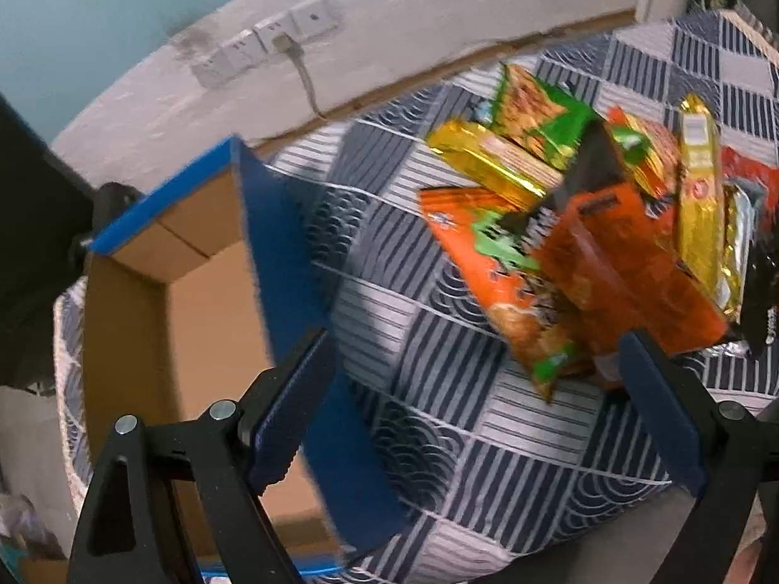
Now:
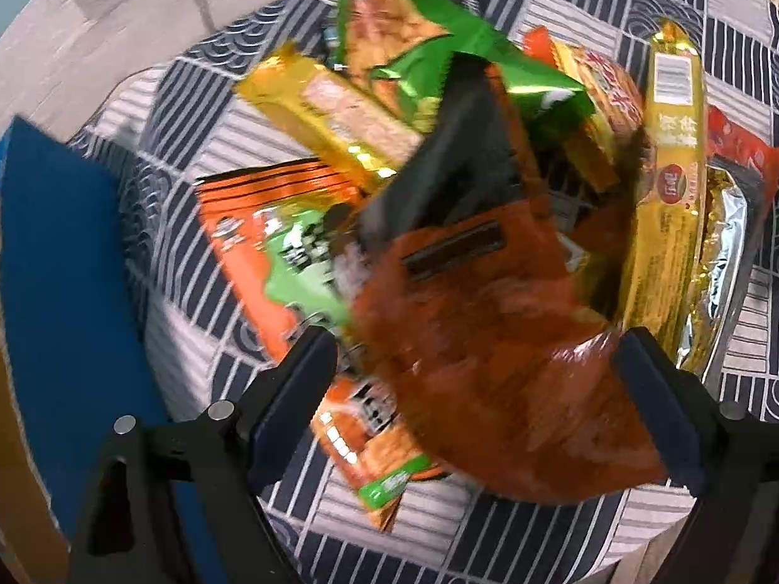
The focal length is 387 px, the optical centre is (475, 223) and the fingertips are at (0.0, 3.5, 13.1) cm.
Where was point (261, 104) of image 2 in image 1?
[443, 152]
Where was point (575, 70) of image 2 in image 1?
[639, 129]
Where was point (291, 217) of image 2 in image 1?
[482, 214]
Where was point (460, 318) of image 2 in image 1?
[602, 238]
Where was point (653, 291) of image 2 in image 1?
[696, 249]
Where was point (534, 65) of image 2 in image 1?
[616, 126]
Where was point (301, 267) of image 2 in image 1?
[496, 238]
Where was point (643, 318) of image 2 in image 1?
[693, 263]
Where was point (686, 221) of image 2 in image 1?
[711, 209]
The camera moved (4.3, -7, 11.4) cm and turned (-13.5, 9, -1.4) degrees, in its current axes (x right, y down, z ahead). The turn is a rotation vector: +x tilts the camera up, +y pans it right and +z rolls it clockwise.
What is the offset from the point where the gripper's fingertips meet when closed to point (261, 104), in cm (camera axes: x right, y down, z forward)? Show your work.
Match in image 1: (443, 152)
Lens distortion: too large to triangulate
Depth by eye ≈ 17.2 cm
Right of the camera ≈ -11.1 cm
Down from the camera ≈ -6.2 cm
From the fingertips = (right, down, depth) - fingertips = (-11.1, -6.2, 17.2) - (0.0, 3.5, 13.1) = (-11.1, -9.7, 4.1) cm
Between the fingers? no
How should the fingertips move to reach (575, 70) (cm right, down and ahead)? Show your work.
Match in image 1: (639, 129)
Lens distortion: significant, but it mostly cancels in the depth
Corrected for the turn = (639, 129) rotated by (13.5, -9, 1.4) degrees = (585, 36)
Parallax in y = 36 - 70 = -34 px
Pixels from centre = 36 - 223 = -187 px
Depth = (focal length · move down - pixels from centre · move ahead) / parallax = (387 · (-7) - (-187) · 11.4) / (-34) = (-2709 - (-2131.8)) / (-34) = -577.2 / (-34) = 17.0 cm
Right of the camera ≈ 4.8 cm
Down from the camera ≈ -7.3 cm
From the fingertips = (right, down, depth) - fingertips = (4.8, -7.3, 17.0) - (0.0, 3.5, 13.1) = (4.8, -10.8, 3.9) cm
Between the fingers? no
